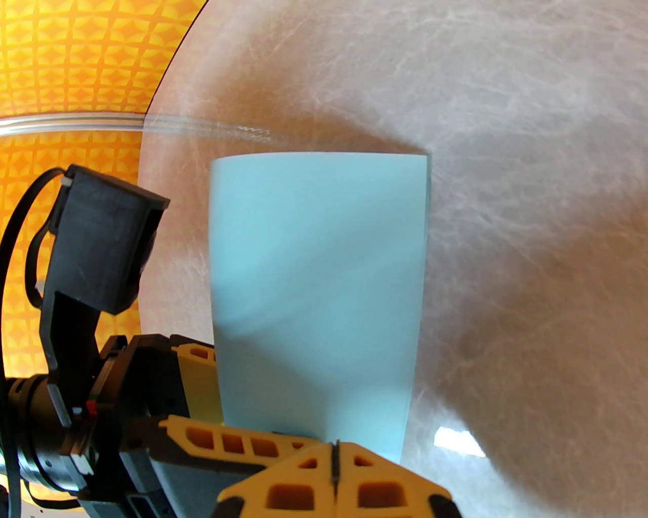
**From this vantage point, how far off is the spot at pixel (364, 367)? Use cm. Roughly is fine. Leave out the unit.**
11

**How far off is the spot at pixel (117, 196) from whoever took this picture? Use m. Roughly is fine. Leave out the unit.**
0.09

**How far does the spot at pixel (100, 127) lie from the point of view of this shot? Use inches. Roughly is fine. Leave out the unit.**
22

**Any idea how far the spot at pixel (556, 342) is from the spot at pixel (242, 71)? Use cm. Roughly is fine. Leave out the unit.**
24

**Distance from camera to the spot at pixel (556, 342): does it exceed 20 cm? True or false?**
False

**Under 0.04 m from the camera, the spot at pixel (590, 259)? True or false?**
False

